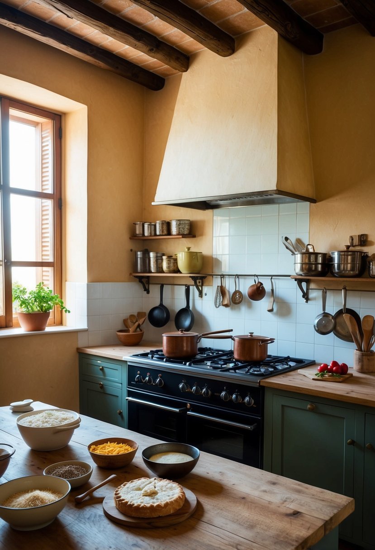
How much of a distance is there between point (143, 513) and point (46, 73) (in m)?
3.10

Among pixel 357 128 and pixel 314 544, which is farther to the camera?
pixel 357 128

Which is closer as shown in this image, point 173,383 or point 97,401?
point 173,383

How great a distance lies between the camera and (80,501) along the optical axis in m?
1.24

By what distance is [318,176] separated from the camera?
3084mm

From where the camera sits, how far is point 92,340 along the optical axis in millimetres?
3717

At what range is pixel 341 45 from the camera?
299cm

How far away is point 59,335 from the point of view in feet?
11.5

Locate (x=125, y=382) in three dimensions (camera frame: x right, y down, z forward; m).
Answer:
(-0.43, 0.76, 3.28)

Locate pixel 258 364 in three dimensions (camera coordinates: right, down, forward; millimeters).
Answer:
(446, 557, 2902)

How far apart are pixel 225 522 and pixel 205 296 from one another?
2.56m

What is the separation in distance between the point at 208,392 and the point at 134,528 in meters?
1.63

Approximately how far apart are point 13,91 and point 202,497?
3.10m

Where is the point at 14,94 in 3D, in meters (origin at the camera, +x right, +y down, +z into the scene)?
(-1.26, -1.32, 3.40)

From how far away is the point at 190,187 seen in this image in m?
3.16

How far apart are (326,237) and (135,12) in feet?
6.18

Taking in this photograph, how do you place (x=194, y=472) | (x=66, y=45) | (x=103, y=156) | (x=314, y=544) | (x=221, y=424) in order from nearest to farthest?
(x=314, y=544)
(x=194, y=472)
(x=221, y=424)
(x=66, y=45)
(x=103, y=156)

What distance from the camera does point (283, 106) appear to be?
285 cm

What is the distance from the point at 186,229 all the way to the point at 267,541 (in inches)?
110

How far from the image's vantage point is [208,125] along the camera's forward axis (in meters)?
3.11

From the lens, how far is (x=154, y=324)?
3.95 m

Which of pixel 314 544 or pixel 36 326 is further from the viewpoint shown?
pixel 36 326

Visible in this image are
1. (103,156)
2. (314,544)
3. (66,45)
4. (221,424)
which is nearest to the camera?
(314,544)
